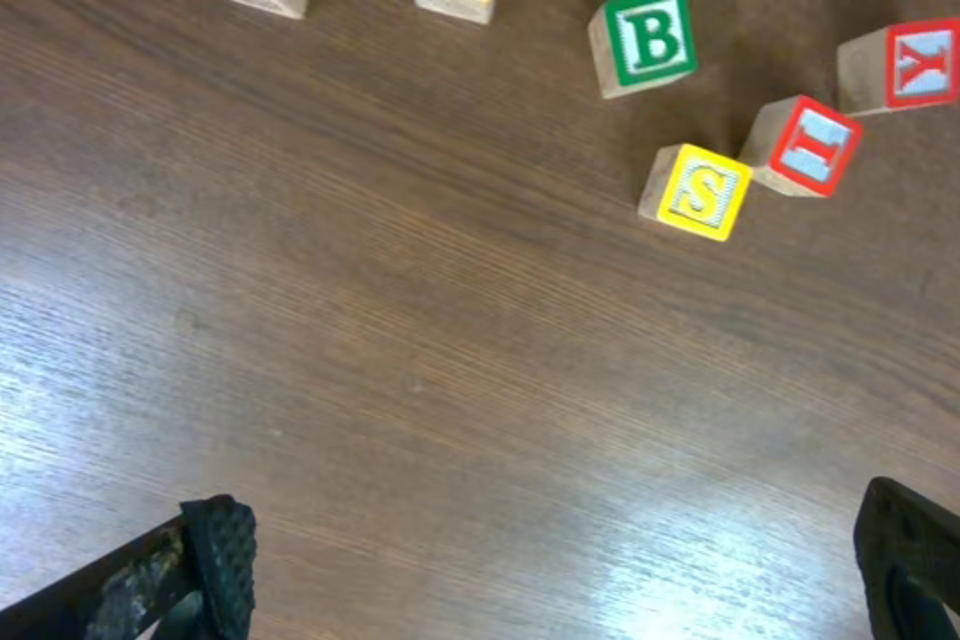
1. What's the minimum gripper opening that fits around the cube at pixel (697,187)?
0.04 metres.
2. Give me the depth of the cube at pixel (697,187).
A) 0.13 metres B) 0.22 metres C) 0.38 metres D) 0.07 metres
B
